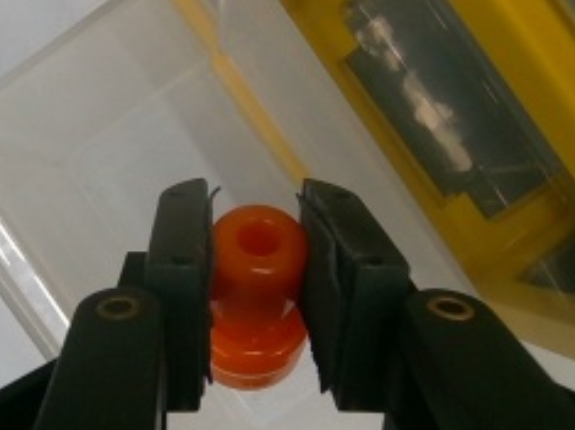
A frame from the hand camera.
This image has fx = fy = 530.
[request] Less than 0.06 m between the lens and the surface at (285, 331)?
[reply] no
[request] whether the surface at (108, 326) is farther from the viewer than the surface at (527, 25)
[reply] no
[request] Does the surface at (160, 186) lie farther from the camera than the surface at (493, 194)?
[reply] yes
